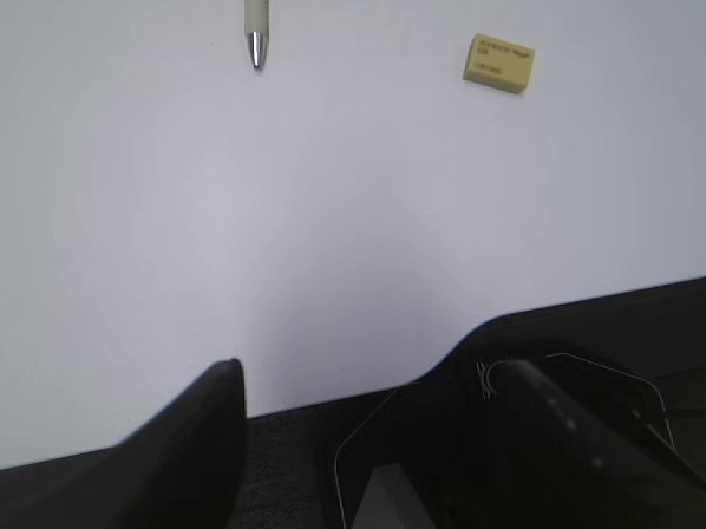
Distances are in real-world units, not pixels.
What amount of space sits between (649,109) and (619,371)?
2.732ft

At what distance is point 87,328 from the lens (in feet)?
0.89

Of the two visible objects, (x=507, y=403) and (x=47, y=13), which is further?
(x=47, y=13)

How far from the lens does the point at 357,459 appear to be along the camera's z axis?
3.325ft

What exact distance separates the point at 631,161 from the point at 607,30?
0.07 m

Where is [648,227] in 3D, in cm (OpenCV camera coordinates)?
(15.4, -1.9, 30.3)

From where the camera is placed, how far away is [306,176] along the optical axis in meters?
0.29

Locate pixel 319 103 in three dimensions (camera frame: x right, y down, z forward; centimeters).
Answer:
(-1.7, -8.2, 29.4)

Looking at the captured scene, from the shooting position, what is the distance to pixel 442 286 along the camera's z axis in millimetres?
290

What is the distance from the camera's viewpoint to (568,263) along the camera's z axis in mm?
297

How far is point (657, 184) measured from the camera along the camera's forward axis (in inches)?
12.02

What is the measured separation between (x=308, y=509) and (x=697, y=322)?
32.13 inches

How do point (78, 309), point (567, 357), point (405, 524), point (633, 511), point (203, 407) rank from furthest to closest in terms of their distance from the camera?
point (567, 357), point (405, 524), point (78, 309), point (203, 407), point (633, 511)

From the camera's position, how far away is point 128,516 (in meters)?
0.07

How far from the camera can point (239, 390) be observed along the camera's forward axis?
0.371ft

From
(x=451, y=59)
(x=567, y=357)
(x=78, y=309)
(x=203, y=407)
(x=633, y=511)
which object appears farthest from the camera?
(x=567, y=357)

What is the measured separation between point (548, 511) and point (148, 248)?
0.23 metres

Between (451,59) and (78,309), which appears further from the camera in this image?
(451,59)

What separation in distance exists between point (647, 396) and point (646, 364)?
10.0cm

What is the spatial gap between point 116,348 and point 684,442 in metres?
1.16

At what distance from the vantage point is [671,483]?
7.6 cm

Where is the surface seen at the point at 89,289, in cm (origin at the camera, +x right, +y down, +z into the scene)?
(-12.3, 1.2, 27.4)

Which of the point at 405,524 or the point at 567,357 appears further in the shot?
the point at 567,357
